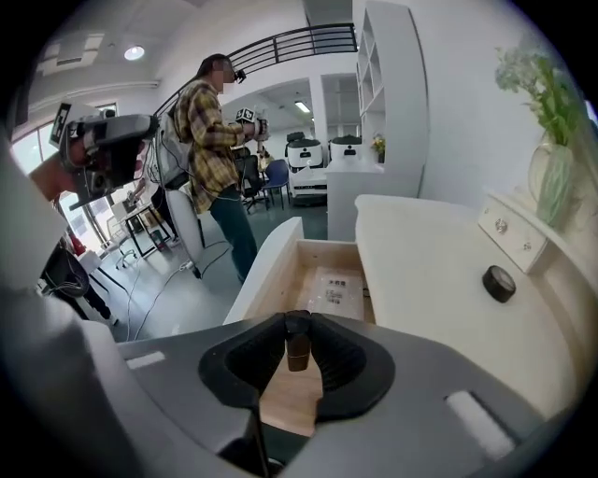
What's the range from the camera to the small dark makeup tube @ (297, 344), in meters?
about 0.094 m
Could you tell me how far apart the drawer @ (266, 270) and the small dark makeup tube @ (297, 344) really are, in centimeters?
about 14.6 cm
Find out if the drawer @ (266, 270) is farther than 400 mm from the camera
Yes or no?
no
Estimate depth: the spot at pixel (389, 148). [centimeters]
about 62.3 cm
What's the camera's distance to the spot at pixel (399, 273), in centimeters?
about 15.0 cm
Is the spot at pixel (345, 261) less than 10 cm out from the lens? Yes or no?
no
